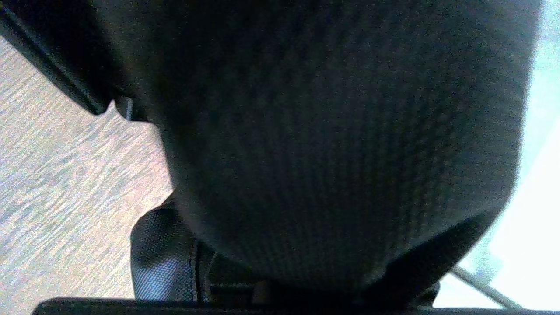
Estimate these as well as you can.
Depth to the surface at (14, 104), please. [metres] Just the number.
0.372

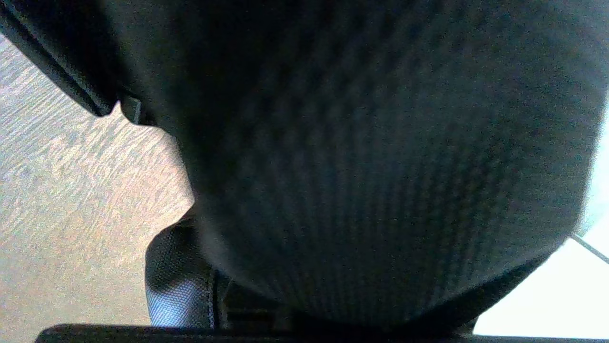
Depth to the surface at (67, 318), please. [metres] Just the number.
0.622

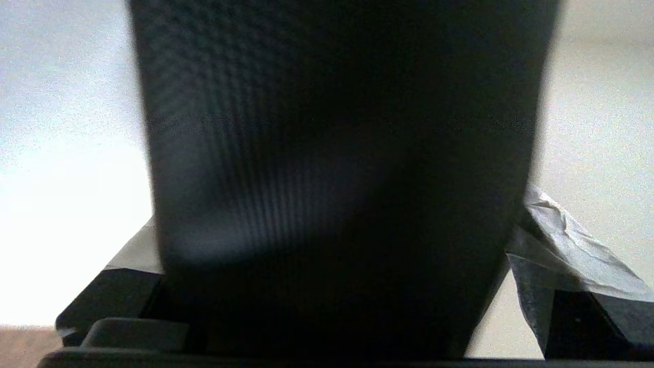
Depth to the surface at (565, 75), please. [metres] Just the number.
0.425

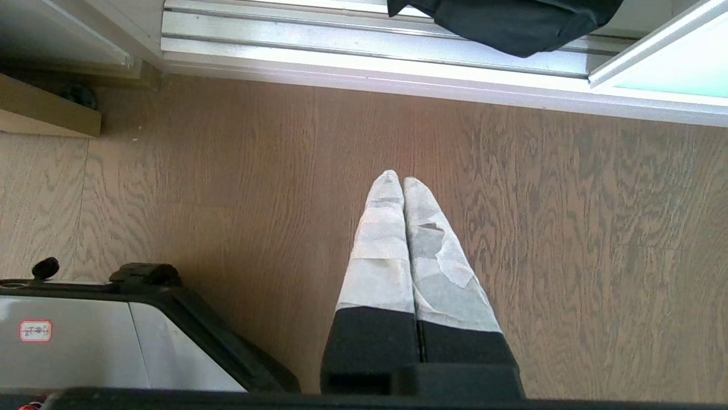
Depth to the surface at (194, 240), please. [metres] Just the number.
0.606

